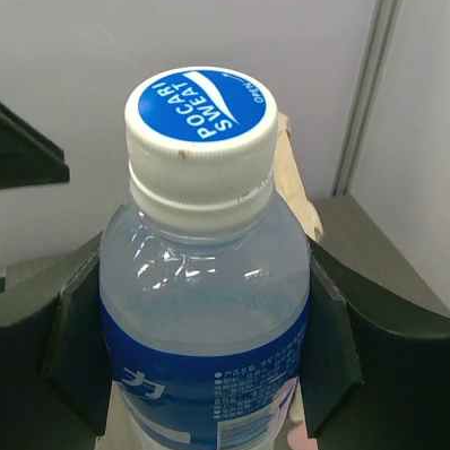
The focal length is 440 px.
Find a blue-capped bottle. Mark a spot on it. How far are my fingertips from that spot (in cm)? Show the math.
Where the fingertips would meet: at (208, 239), depth ≈ 14.9 cm
Blue-capped bottle: at (206, 253), depth ≈ 9.1 cm
Ahead = object depth − fingertip depth = 9.1 − 14.9 = -5.8 cm
Right of the fingertips ≈ 0.1 cm
Down from the fingertips ≈ -0.4 cm
Total distance = √(ahead² + right² + down²) = √((-5.8)² + 0.1² + (-0.4)²) = 5.8 cm
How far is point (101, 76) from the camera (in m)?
0.67
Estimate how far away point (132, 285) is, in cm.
9.5
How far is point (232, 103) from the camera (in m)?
0.08
